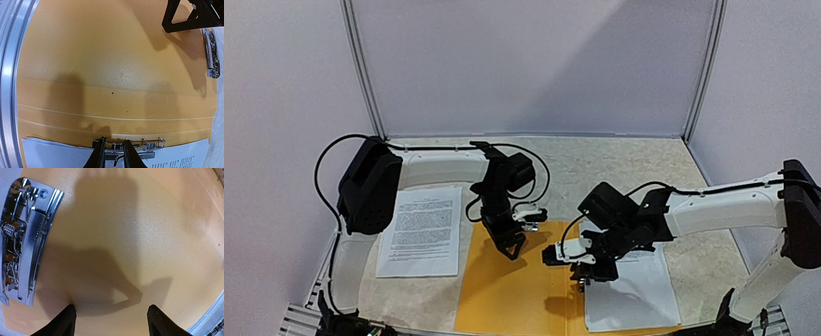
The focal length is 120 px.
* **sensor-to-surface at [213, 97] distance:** 15.7 centimetres
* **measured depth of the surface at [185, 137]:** 14.7 centimetres
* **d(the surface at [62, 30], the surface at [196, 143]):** 26.5 centimetres
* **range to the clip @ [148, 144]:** 13.7 centimetres
